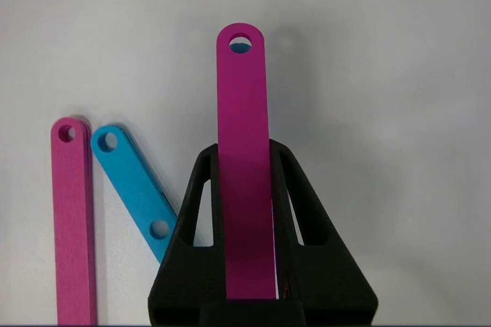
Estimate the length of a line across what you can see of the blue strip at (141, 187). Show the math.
Physical span ≈ 1.9 cm
Opposite edges: (122, 199), (155, 180)
Span in pixels = √((155 - 122)² + (199 - 180)²) = 38 px
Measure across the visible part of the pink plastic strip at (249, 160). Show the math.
Physical span ≈ 2.1 cm
Opposite edges: (218, 162), (269, 160)
Span in pixels = √((269 - 218)² + (162 - 160)²) = 51 px
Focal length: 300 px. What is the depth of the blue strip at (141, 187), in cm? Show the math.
Distance from the camera = focal length × physical span / span in pixels = 300 × 1.9 / 38 = 15.0 cm
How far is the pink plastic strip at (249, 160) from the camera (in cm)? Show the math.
Distance from the camera = focal length × physical span / span in pixels = 300 × 2.1 / 51 = 12.4 cm
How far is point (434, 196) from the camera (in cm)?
14.1
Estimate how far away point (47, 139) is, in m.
0.160
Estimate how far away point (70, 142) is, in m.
0.152
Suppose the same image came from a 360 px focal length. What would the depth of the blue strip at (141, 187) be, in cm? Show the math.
Distance from the camera = focal length × physical span / span in pixels = 360 × 1.9 / 38 = 18.0 cm
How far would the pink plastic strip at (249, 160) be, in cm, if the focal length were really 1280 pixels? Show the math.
Distance from the camera = focal length × physical span / span in pixels = 1280 × 2.1 / 51 = 52.7 cm
